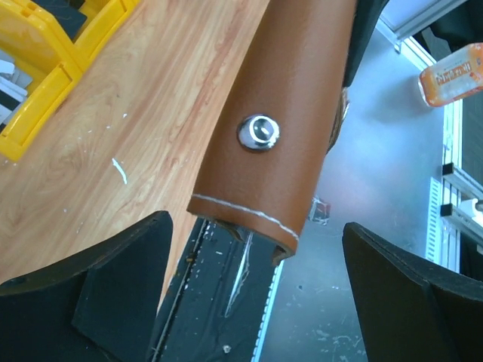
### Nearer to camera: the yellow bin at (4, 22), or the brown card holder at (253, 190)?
The brown card holder is closest.

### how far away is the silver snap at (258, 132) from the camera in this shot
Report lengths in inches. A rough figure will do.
4 inches from the camera.

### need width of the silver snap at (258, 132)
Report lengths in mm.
Around 12 millimetres across.

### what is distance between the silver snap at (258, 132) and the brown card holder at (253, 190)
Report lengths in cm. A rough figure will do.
Close to 2 centimetres.

